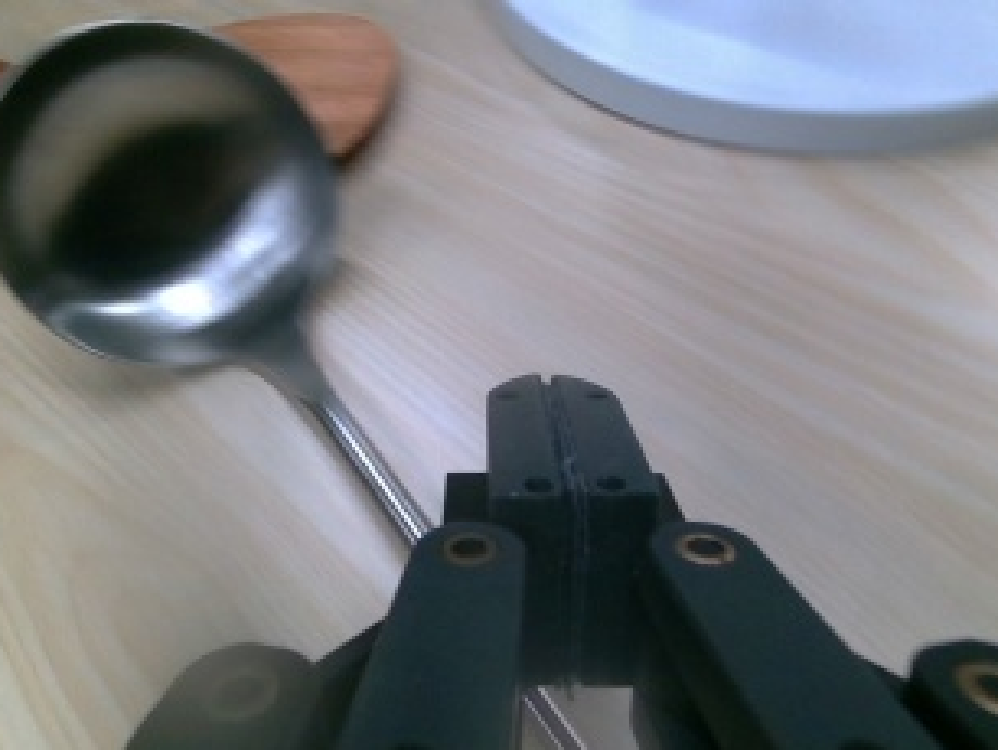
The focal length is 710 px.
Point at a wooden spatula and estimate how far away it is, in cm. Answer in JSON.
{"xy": [324, 50], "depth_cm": 20.8}
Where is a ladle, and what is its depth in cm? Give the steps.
Location: (151, 171)
Edges: (176, 365), (314, 132)
Size in pixels = sqrt((314 - 176)^2 + (365 - 132)^2) = 271 px
Actual size ≈ 6.2 cm
Distance from the camera = focal length * actual size / size in pixels = 710 * 6.2 / 271 = 16.2 cm
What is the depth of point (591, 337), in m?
0.157
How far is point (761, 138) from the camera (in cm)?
17.9
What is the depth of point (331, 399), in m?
0.154
